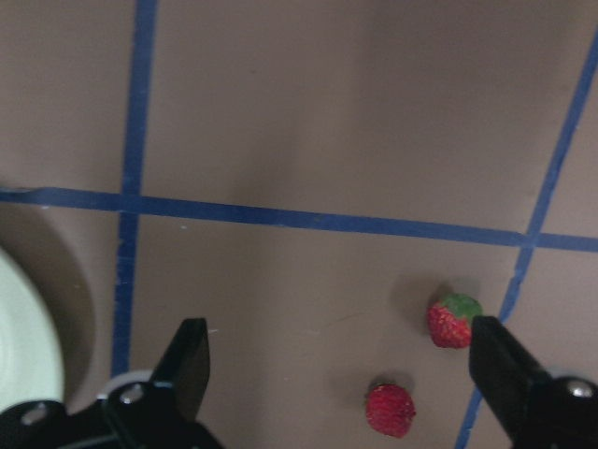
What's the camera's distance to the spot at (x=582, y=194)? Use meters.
Approx. 0.269 meters.
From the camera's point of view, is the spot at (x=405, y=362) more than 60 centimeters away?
No.
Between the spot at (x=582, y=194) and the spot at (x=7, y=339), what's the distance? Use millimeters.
Approx. 338 millimeters.
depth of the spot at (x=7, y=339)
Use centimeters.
Approx. 22.5 centimeters.
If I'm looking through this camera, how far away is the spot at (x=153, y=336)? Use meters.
Approx. 0.249 meters.
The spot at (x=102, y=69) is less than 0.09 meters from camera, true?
No.
